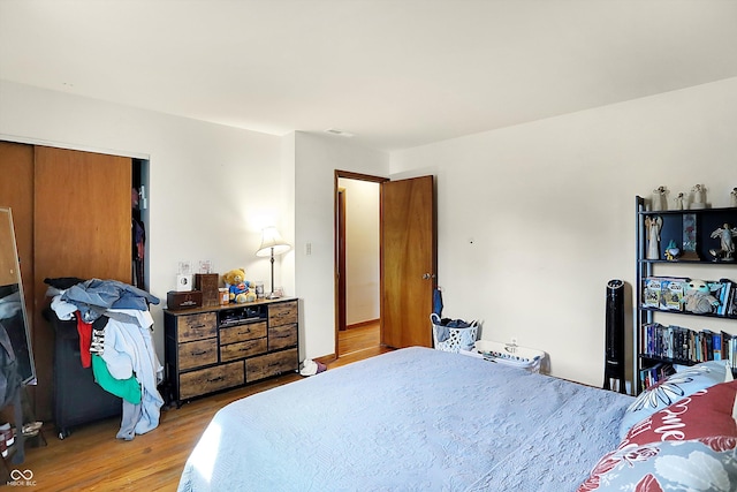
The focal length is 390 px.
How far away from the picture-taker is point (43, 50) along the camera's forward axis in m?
2.28

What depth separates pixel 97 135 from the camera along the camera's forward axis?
3.07 metres

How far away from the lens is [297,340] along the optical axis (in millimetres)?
3879

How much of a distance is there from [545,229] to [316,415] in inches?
116

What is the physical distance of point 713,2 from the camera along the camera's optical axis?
73.3 inches

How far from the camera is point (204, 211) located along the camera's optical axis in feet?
12.0

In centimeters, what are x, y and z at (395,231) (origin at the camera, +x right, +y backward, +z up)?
(33, -485, 18)

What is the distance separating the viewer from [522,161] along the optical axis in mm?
3828

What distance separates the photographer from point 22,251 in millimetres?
2840

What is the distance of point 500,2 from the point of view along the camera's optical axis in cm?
185

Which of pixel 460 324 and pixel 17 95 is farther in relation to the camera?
pixel 460 324

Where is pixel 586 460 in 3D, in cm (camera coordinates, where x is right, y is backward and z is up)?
(71, -127, -69)

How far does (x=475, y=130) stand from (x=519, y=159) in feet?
1.82

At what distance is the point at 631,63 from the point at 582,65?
310mm

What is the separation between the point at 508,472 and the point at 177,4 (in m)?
2.35

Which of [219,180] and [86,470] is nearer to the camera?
[86,470]

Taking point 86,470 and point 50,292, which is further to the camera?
point 50,292

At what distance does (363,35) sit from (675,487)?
86.8 inches

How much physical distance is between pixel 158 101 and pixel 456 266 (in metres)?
3.24

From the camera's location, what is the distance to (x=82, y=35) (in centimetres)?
211

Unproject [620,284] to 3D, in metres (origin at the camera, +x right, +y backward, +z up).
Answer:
(2.02, -3.15, -0.30)

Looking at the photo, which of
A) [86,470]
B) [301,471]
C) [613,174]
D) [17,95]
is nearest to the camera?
[301,471]

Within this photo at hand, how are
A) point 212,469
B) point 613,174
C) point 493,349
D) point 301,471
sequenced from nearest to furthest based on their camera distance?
point 301,471 < point 212,469 < point 613,174 < point 493,349
